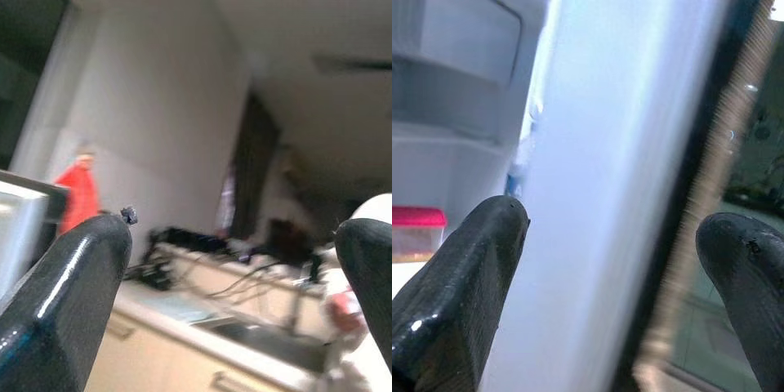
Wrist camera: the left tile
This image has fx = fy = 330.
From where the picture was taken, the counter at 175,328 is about 108.6cm away.
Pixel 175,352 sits 101.5cm from the camera.
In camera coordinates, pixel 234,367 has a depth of 94.5cm.
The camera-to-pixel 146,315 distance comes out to 113.0cm.
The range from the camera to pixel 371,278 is 8.6cm.
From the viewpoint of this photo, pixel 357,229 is 9.0cm away.
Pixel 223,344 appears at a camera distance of 103.2cm.
